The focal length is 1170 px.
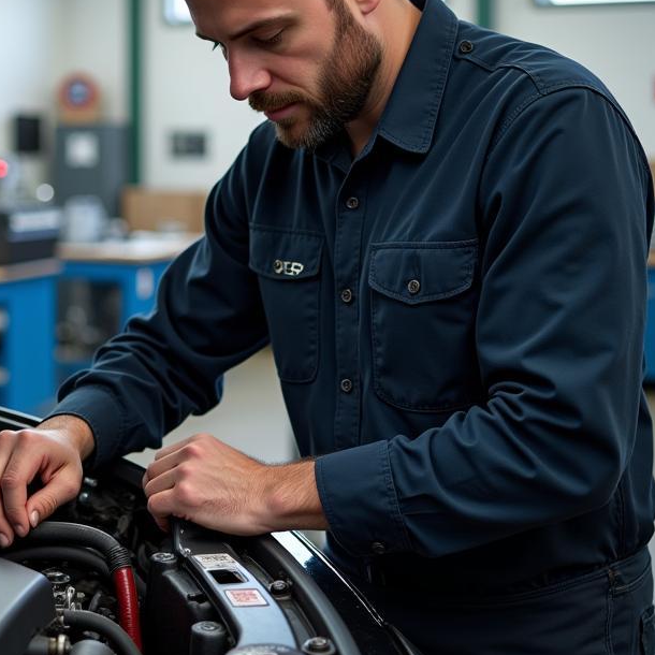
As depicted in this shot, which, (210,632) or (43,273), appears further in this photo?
(43,273)

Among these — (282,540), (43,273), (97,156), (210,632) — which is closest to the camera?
(210,632)

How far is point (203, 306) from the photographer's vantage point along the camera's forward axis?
160cm

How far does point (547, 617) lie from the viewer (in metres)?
1.30

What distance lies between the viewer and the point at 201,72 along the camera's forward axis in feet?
25.5

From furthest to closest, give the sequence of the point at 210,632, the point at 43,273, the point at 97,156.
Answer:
the point at 97,156, the point at 43,273, the point at 210,632

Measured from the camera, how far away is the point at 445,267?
1261 millimetres

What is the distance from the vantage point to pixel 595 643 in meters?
1.31

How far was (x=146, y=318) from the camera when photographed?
161 centimetres

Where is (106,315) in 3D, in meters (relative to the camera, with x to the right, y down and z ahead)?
(-1.31, -0.07, 6.85)

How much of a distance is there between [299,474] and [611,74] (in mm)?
6193

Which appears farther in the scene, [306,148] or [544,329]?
[306,148]

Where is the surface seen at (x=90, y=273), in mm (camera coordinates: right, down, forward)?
(-1154, -263, 5620)

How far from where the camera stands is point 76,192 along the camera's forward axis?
768cm

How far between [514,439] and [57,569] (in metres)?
0.50

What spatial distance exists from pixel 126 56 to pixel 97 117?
1.54 ft

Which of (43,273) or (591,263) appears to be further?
(43,273)

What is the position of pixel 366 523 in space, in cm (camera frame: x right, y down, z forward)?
(4, 19, 117)

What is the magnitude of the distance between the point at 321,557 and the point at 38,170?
7.01m

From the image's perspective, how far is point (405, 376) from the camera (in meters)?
1.31

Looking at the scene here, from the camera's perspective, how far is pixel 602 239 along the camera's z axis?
113cm

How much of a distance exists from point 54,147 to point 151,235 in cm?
157

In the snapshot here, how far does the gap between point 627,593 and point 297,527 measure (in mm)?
390
